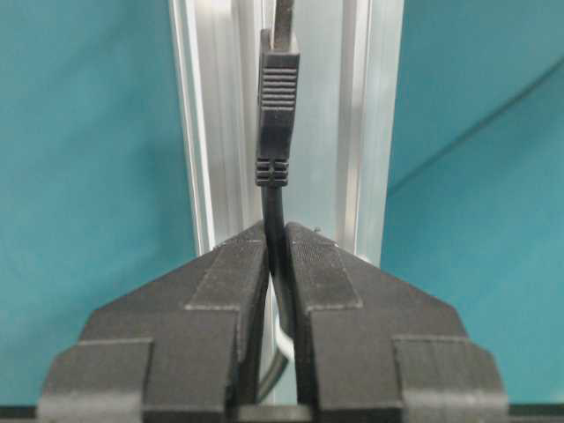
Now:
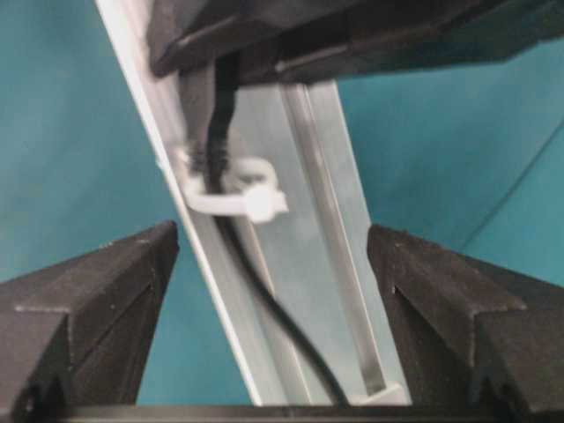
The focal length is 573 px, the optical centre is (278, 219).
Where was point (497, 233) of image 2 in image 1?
[510, 142]
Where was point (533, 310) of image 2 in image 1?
on the gripper
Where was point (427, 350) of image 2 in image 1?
on the gripper
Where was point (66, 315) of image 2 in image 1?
on the gripper
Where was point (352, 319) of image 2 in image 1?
[346, 189]
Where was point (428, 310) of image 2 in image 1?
on the gripper
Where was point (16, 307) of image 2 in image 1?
on the gripper
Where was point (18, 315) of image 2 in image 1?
on the gripper
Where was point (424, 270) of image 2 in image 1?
on the gripper
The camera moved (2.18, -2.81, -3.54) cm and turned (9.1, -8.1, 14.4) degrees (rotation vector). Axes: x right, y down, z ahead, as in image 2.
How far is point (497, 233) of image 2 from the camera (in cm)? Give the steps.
Match in image 1: (510, 142)
Lens distortion: small
Without the rotation = (510, 142) rotated by (-9.1, 8.1, -14.4) degrees = (588, 162)
Shift in x = 588 - 497 = 91 px
Pixels from centre = 588 - 278 = 310 px
Depth = (focal length × move right - pixels from centre × move ahead) / shift = (573 × 2.18 - 310 × (-3.54)) / 91 = (1249.14 - (-1097.4)) / 91 = 2346.54 / 91 = 25.8 cm
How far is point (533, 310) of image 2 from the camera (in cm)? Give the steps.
Match in image 1: it moves with the camera, so can't triangulate
Depth by eye ≈ 9.2 cm
